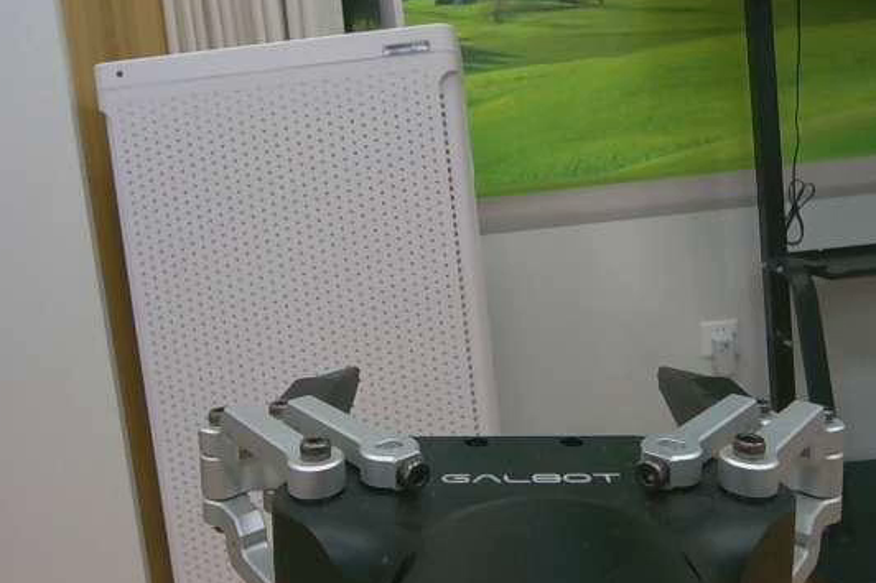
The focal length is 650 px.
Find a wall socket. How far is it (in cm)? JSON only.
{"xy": [717, 333], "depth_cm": 149.2}
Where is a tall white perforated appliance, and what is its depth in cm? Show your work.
Pixel: (297, 185)
Opposite edges: (140, 344), (484, 303)
Size in the image = sqrt((484 - 140)^2 + (344 - 303)^2) = 346 px
Real size ≈ 54.3 cm
Distance from the camera = focal length * real size / size in the image = 650 * 54.3 / 346 = 102.0 cm
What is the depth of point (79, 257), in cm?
103.3
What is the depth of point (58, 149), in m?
1.015
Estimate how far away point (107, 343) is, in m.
1.048
